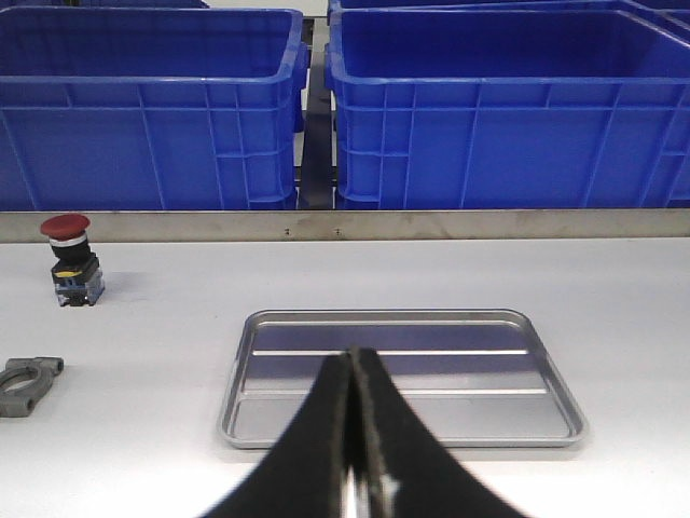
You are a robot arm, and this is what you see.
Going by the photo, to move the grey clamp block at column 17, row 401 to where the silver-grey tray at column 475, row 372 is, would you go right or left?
right
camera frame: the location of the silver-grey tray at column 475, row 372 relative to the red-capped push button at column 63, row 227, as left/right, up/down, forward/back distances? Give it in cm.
right by 33.6 centimetres, down by 11.0 centimetres, back by 5.6 centimetres
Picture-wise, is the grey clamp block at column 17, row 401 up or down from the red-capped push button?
down
